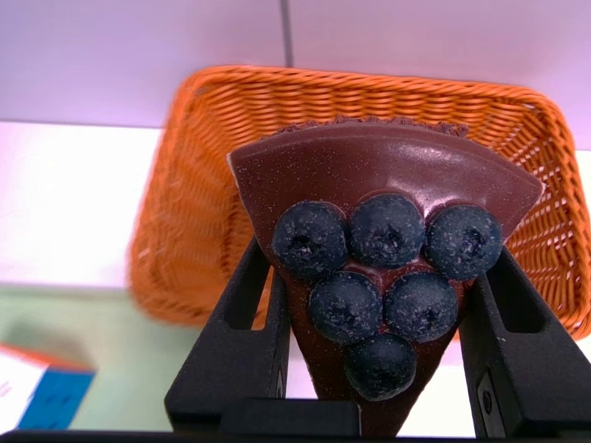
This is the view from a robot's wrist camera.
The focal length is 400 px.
How far is the spot at (129, 296) from the spot at (47, 56)? Answer in cm. No need to be exact.
Answer:
20 centimetres.
Estimate the camera's range to the spot at (447, 66). Answer in cm. No need to be exact.
Answer:
30 centimetres.
please estimate depth for the spot at (129, 296)
Answer in cm. No need to be exact.
Answer:
33 centimetres.
How far away does the spot at (194, 47) sit from the point where this was shot? Answer in cm. No need to be exact.
Answer:
31 centimetres.
